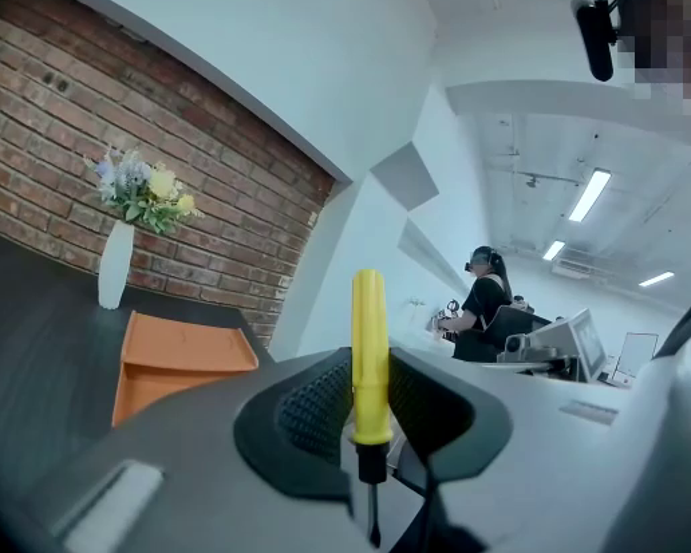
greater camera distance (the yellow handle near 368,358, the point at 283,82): the point at 283,82
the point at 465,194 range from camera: 1823 millimeters
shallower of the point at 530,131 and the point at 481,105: the point at 481,105
